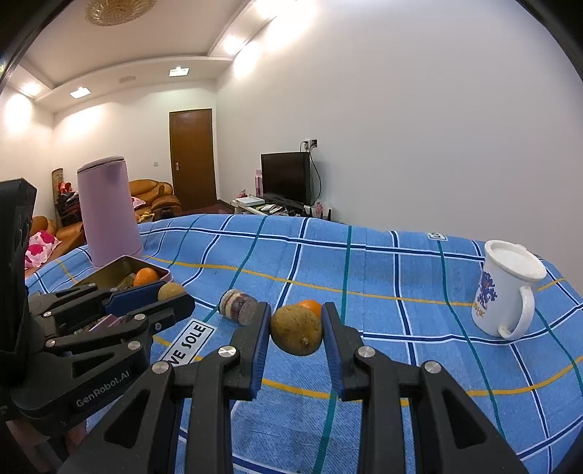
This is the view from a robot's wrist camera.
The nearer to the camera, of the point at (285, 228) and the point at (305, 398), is the point at (305, 398).
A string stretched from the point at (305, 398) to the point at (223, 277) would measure nine inches.
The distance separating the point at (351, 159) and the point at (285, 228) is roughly fifty-two inches.
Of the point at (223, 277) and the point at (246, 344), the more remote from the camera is the point at (223, 277).
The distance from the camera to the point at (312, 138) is sixty-seven inches.
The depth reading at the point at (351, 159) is fifty-seven inches.
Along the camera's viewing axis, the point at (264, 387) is six inches out.
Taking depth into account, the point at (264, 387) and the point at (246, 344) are four inches apart.
